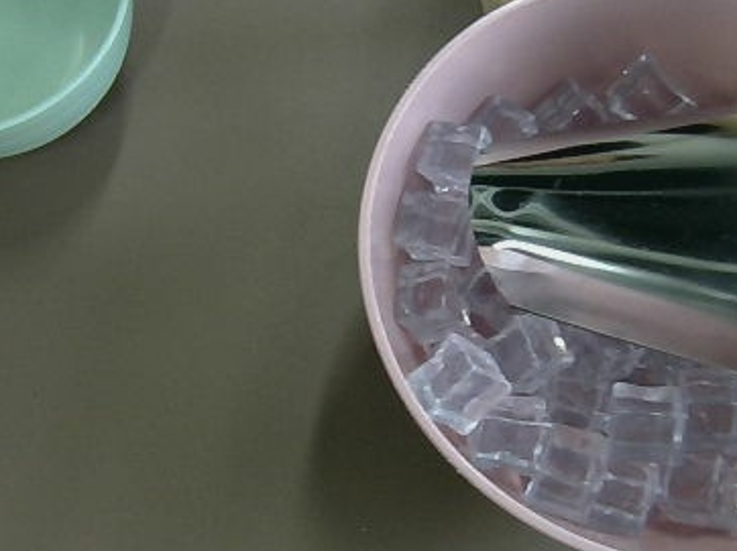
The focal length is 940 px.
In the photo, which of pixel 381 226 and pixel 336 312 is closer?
pixel 381 226

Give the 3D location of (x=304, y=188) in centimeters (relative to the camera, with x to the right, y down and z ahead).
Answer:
(-2.7, -3.7, 40.2)

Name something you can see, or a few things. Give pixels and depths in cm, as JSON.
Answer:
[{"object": "scoop", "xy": [678, 273], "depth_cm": 30.0}]

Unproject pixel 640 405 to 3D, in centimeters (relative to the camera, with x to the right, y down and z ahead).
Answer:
(9.1, 4.4, 31.3)

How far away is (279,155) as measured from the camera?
1.335ft

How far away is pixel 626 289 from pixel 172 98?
0.217m

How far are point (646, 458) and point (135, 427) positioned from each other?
19.2cm

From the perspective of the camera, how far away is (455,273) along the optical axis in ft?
1.059

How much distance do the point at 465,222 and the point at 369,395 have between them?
87mm

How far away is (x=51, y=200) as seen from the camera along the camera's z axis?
399 mm

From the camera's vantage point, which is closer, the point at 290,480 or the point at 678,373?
the point at 678,373

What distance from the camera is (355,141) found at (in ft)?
1.345

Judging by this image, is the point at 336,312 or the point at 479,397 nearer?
the point at 479,397

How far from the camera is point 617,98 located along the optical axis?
35.3cm

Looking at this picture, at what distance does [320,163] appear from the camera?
1.332 feet

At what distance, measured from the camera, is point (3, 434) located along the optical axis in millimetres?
365

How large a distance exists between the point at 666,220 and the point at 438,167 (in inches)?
3.07

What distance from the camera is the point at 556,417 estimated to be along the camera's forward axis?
0.316 metres
